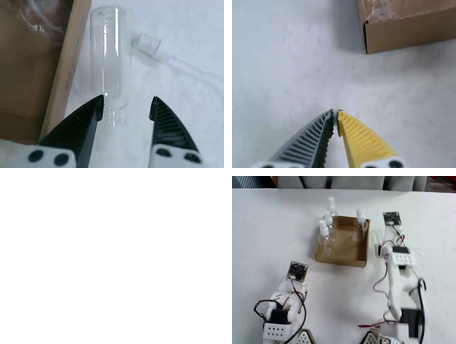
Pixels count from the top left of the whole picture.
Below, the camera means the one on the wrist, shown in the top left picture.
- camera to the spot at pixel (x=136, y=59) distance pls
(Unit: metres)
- 0.207 metres
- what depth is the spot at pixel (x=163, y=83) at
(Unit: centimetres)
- 20.6 centimetres
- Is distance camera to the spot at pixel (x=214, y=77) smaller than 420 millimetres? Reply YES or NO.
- YES
